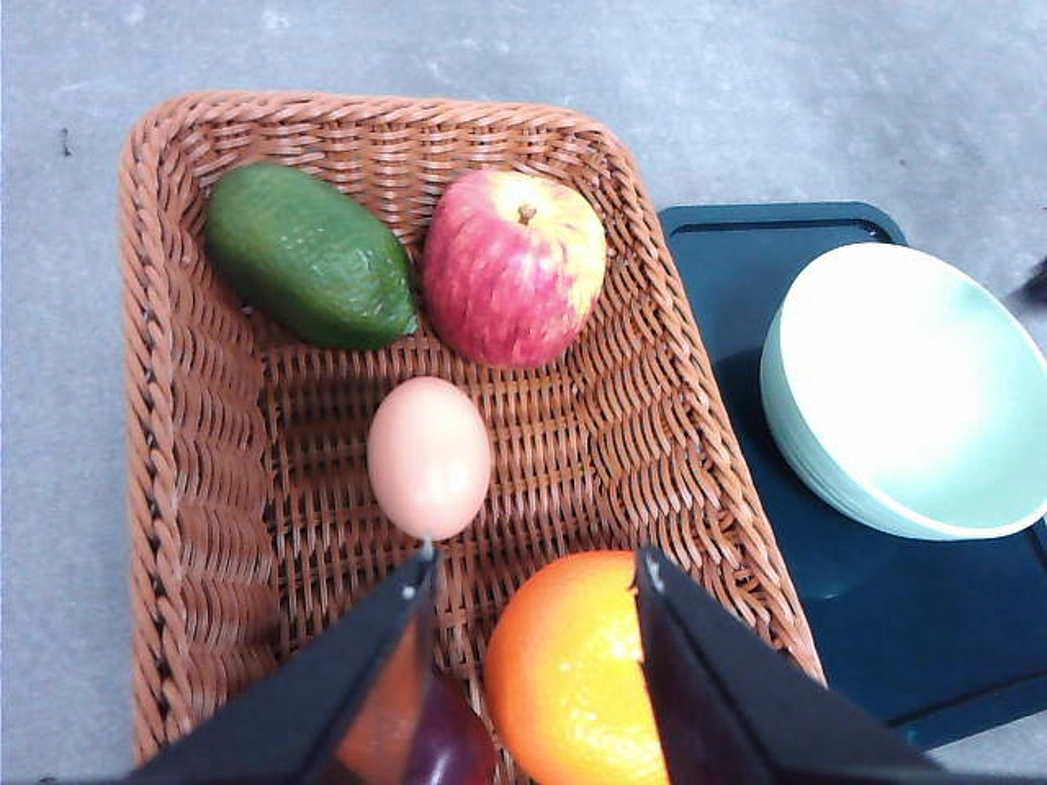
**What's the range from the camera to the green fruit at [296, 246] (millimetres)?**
Maybe 259 mm.

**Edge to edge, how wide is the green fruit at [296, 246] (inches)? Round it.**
I'd say 2 in.

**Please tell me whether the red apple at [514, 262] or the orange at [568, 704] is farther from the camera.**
I think the red apple.

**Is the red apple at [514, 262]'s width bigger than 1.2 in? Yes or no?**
yes

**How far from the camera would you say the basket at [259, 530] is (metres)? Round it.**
The basket at [259, 530] sits about 0.26 m away.

